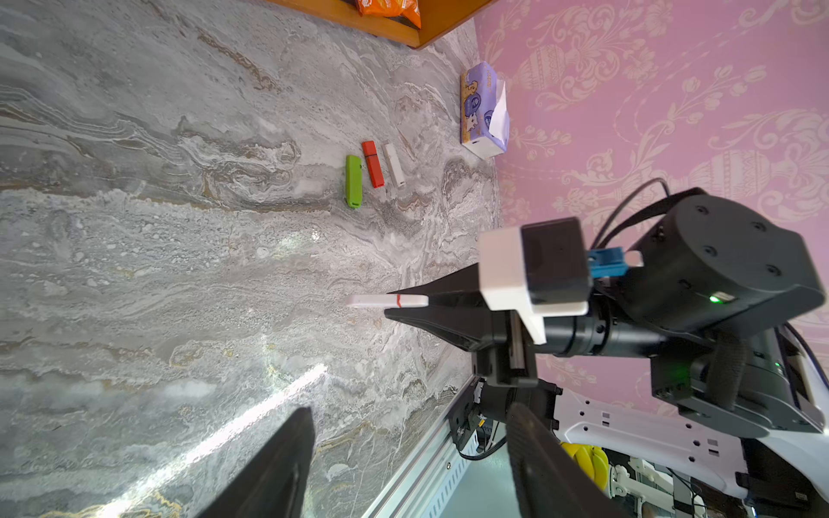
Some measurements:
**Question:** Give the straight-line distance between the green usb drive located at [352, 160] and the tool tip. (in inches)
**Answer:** 12.0in

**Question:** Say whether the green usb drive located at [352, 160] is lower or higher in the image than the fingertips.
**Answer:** higher

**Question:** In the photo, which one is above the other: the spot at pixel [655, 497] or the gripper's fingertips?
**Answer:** the gripper's fingertips

